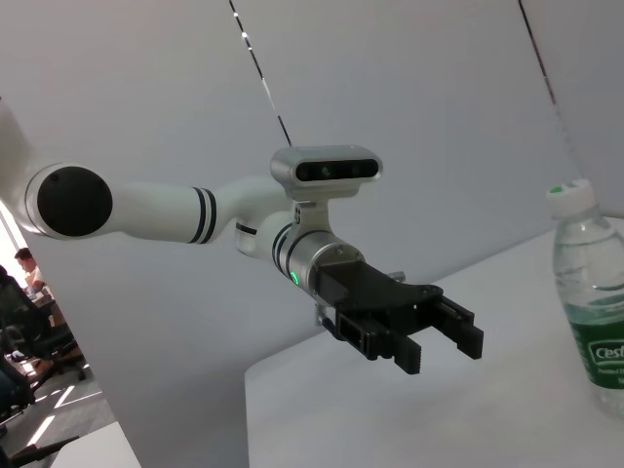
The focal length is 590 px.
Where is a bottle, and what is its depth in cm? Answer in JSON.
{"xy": [591, 293], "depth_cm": 42.1}
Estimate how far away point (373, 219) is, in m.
0.917
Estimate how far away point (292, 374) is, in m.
0.793
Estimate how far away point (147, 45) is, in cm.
82.9
